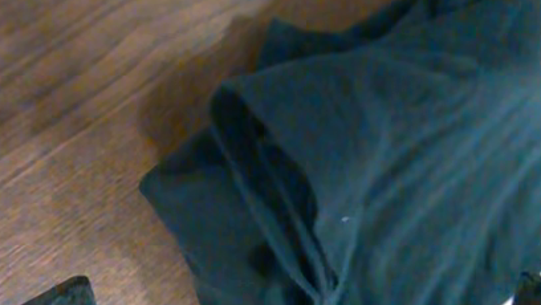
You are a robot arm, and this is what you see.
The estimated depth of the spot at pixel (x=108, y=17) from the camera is 13.5 centimeters.
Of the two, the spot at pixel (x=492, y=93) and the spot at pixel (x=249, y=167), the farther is the spot at pixel (x=492, y=93).
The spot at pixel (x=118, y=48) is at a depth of 13.7 centimeters.
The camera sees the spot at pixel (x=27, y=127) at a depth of 12.8 centimeters.
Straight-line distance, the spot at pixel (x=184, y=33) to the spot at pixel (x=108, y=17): 2.4 centimeters.
